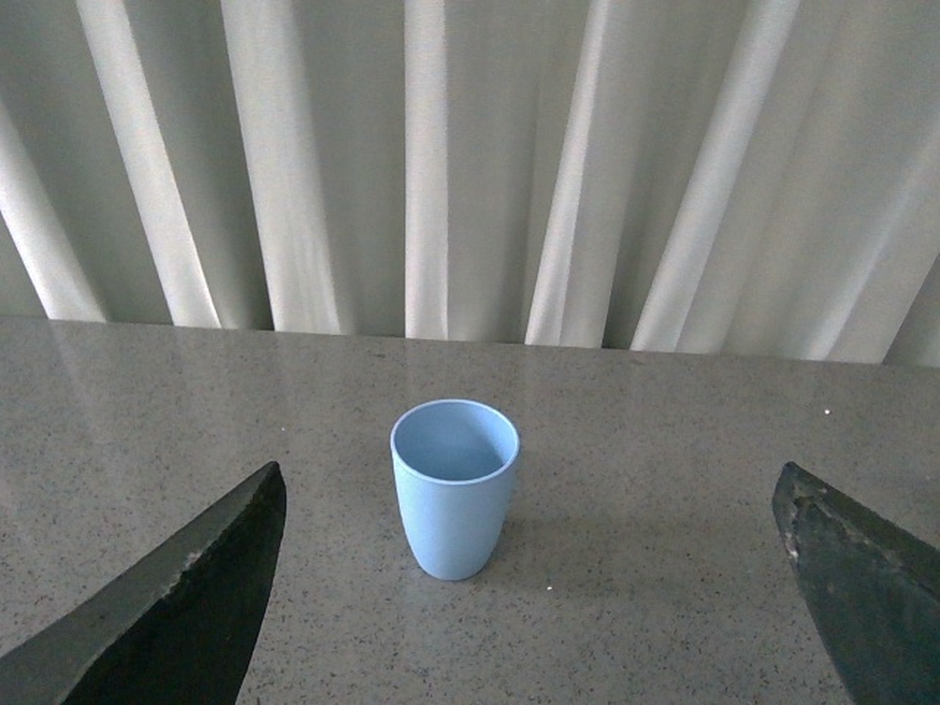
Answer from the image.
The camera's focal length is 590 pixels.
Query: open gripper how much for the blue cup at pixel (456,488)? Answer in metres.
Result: I'd put it at 0.069 metres.
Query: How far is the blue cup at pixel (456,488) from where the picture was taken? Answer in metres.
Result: 0.327 metres from the camera.
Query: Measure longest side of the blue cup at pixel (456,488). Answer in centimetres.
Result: Around 12.0 centimetres long.
